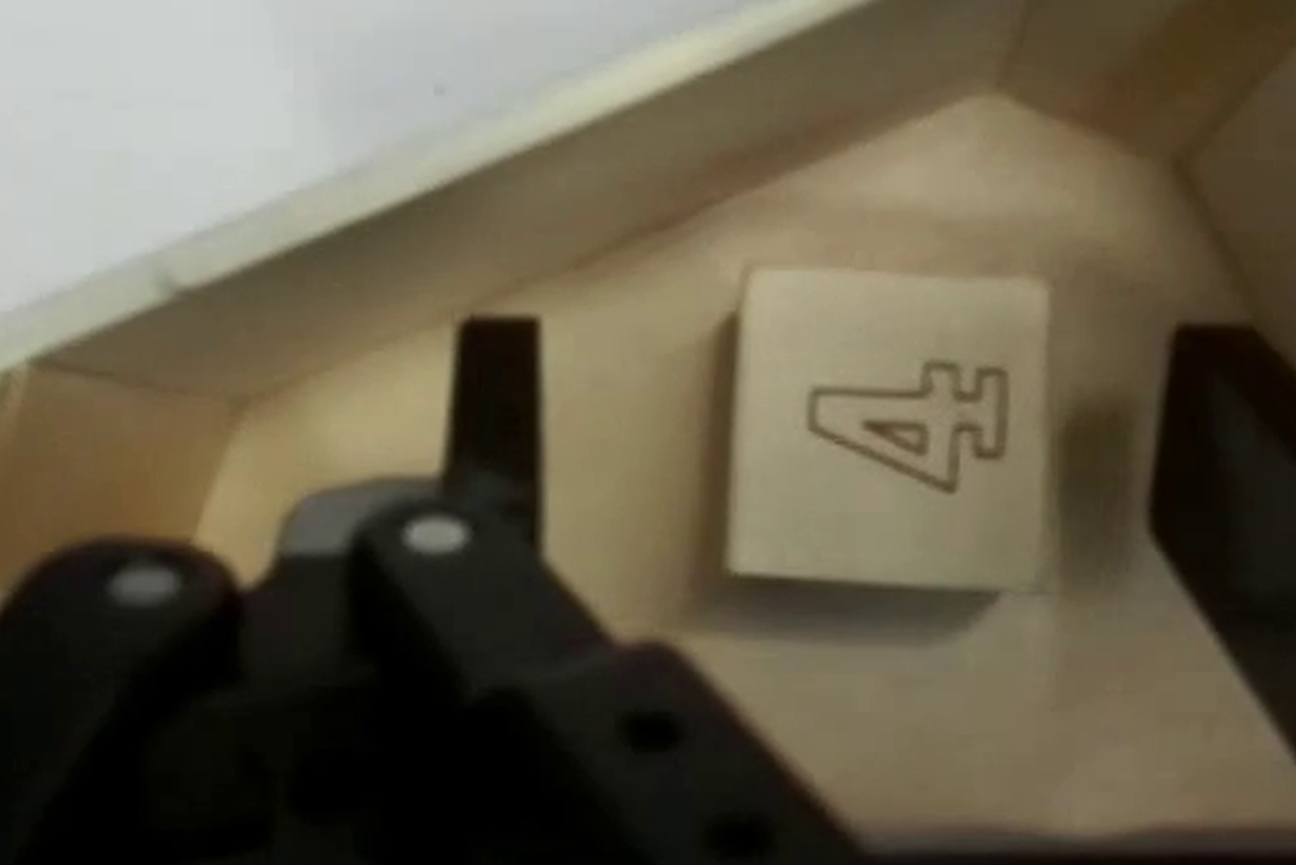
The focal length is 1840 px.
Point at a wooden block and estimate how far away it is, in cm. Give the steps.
Location: (888, 427)
Edge pixels: (733, 423), (1048, 436)
Size in pixels = sqrt((1048 - 733)^2 + (436 - 423)^2) = 315 px
Physical size ≈ 3.2 cm
Depth = focal length * physical size / size in pixels = 1840 * 3.2 / 315 = 18.7 cm
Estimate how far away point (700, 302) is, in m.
0.212
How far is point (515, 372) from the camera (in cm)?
15.0
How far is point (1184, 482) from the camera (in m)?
0.161
